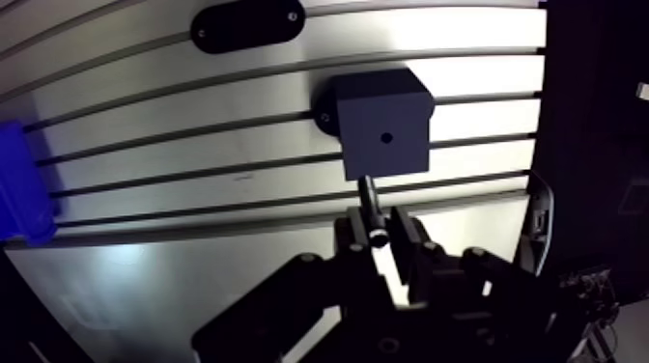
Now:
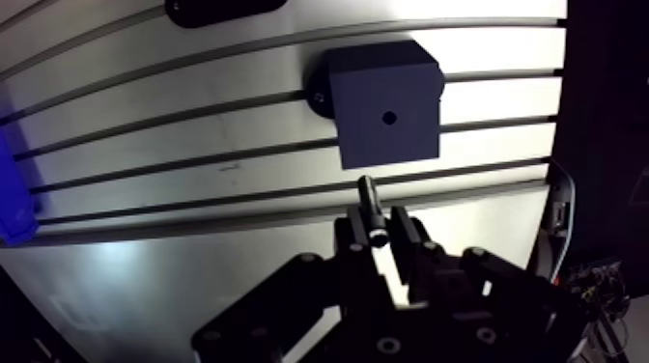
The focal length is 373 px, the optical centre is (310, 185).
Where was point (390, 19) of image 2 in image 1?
[389, 50]
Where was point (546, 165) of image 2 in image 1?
[526, 177]
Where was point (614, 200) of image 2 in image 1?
[603, 209]
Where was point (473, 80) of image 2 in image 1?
[460, 102]
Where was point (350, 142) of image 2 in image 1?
[353, 156]
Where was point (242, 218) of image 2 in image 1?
[252, 223]
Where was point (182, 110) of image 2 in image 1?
[201, 125]
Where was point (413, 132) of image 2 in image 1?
[407, 150]
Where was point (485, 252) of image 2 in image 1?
on the gripper
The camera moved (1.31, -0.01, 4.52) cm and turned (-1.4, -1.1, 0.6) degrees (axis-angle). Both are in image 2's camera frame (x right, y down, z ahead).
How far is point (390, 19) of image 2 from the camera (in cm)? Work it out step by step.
Same point in image 1: (389, 50)
Lens distortion: too large to triangulate
Depth ≈ 27.4 cm
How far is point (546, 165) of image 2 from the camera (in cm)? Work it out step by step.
Same point in image 1: (526, 177)
Lens distortion: too large to triangulate
Depth ≈ 34.8 cm
